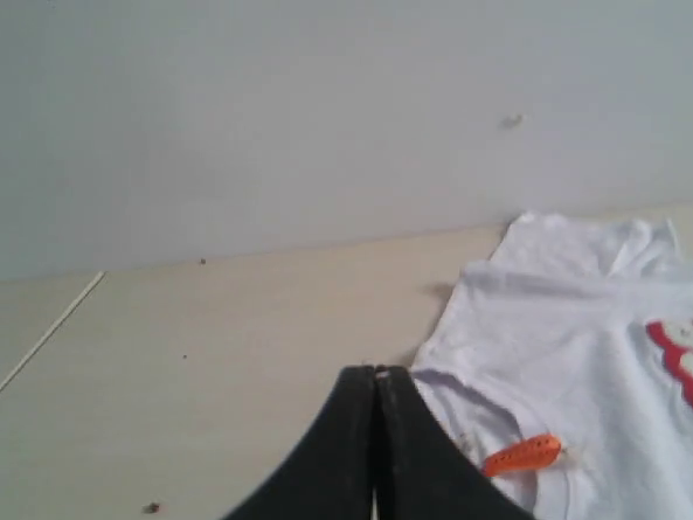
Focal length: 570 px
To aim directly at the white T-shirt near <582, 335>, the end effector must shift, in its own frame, down.
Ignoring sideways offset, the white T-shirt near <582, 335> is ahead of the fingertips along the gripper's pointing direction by 322 mm.
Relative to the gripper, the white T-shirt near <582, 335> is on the right.
